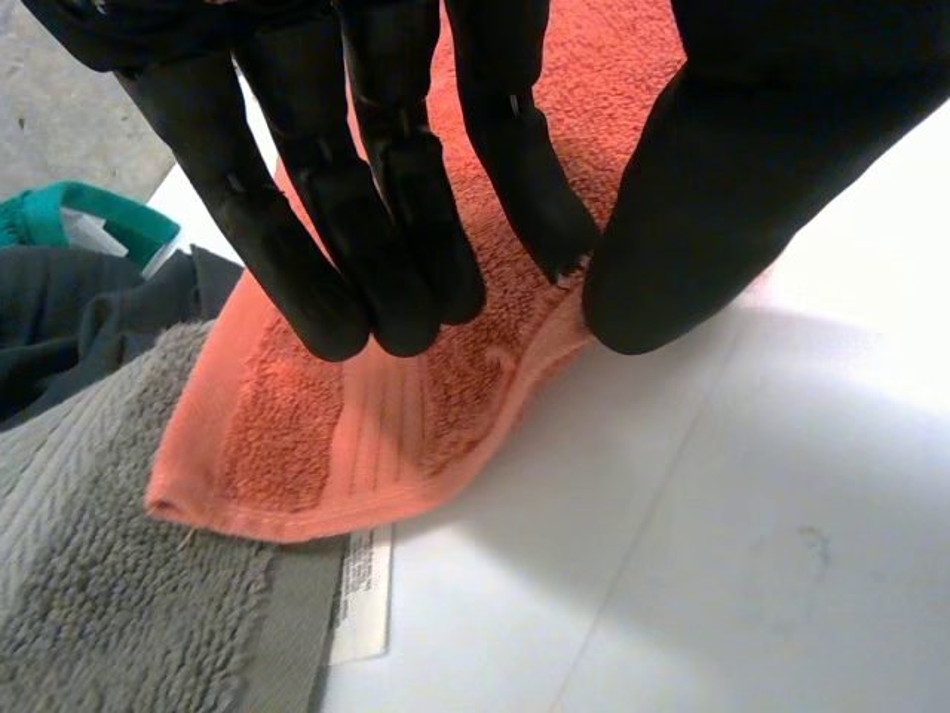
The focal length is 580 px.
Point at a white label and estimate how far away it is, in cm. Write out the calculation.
Position in the image: (359, 594)
Edge pixels: (358, 660), (371, 530)
Size in the image = sqrt((371 - 358)^2 + (660 - 530)^2) = 131 px
Actual size ≈ 3.0 cm
Depth = focal length * actual size / size in the image = 580 * 3.0 / 131 = 13.3 cm
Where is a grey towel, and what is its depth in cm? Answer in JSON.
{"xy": [106, 563], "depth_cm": 13.2}
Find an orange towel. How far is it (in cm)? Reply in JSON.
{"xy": [343, 431], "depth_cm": 15.4}
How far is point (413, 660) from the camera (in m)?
0.126
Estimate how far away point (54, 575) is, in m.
0.127
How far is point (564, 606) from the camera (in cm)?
11.2
